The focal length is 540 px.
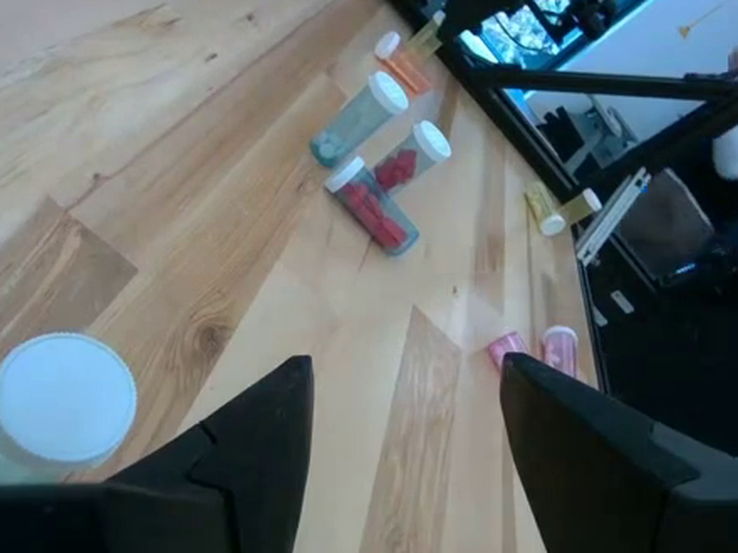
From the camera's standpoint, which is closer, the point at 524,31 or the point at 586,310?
the point at 586,310

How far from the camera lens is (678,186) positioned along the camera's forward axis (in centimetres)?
80.4

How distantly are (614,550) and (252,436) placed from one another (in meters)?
0.05

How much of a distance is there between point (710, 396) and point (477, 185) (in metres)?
0.54

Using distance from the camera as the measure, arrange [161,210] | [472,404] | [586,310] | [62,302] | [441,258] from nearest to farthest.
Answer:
[62,302], [161,210], [472,404], [441,258], [586,310]

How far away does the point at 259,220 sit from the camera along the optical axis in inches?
10.57

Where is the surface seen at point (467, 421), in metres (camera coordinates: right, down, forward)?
(0.056, 0.084, 0.314)

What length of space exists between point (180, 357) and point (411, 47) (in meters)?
0.51

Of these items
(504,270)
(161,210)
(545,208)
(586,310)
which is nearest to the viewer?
(161,210)

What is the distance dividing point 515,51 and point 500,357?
1.600ft

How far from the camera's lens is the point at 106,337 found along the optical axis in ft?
0.59

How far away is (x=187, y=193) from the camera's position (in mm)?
242

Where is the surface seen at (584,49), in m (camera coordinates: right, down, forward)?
(0.267, -0.282, 0.682)

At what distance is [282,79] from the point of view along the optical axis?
358 mm

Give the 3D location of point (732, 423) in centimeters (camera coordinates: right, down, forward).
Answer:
(50.9, 20.6, 76.2)

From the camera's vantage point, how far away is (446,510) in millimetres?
261

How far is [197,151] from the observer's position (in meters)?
0.26

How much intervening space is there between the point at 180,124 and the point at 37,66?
63 mm

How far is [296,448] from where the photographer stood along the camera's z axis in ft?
0.28

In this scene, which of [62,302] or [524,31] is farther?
[524,31]

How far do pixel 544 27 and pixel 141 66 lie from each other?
0.55 metres

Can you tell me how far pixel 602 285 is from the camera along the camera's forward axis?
811 millimetres

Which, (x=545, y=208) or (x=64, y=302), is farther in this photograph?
(x=545, y=208)
